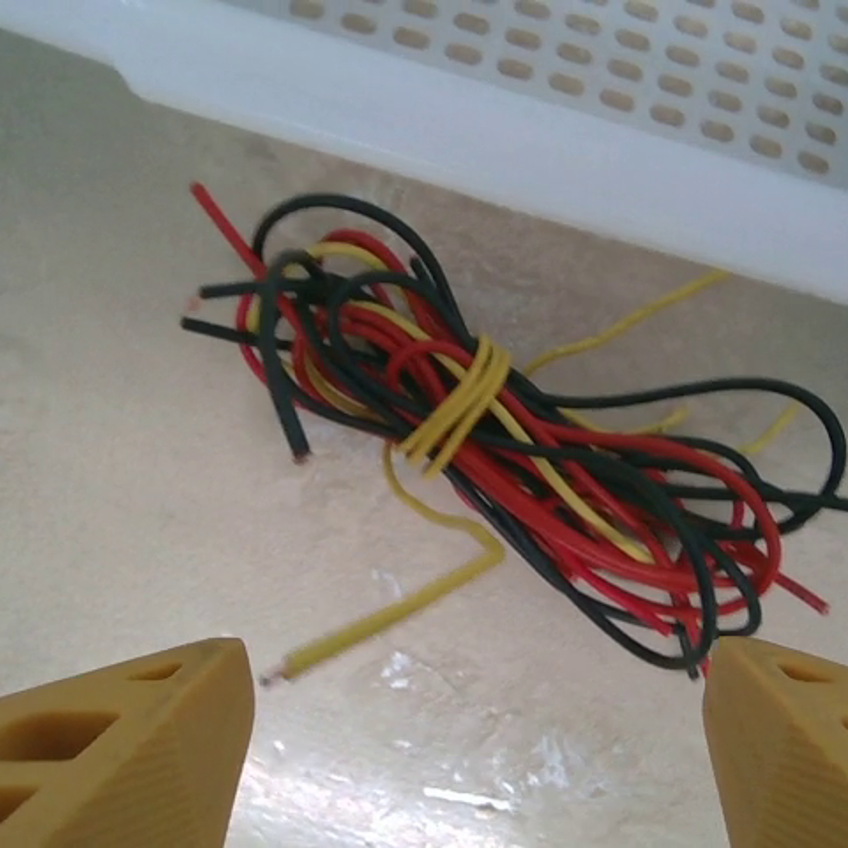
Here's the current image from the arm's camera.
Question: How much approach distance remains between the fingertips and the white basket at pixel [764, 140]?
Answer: About 15.7 centimeters.

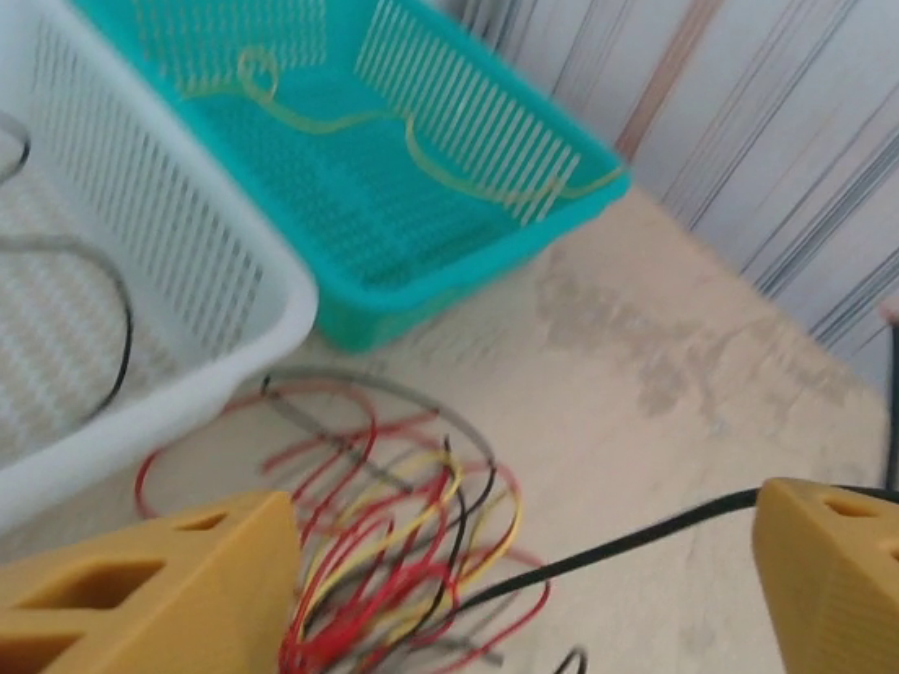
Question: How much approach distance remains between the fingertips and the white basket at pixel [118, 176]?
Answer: About 30.4 centimeters.

